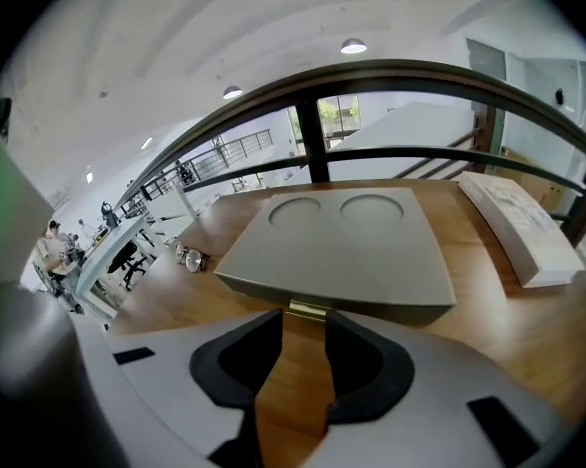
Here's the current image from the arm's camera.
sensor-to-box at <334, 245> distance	155 millimeters.
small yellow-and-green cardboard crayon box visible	No.
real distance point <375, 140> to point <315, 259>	1893 millimeters.
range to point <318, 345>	129 millimeters.
